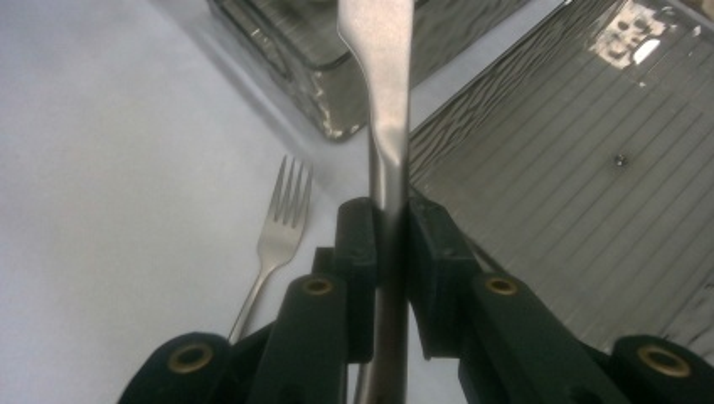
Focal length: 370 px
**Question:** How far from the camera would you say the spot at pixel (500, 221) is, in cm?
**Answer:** Around 21.3 centimeters.

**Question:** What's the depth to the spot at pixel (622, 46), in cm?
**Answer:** Around 24.5 centimeters.

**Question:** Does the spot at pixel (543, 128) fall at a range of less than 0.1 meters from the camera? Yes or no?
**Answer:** No.

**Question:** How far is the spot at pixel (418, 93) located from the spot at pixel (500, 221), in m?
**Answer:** Around 0.097 meters.

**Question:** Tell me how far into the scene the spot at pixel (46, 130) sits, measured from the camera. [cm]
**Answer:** Around 24.1 centimeters.

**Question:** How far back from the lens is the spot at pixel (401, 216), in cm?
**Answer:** Around 8.8 centimeters.

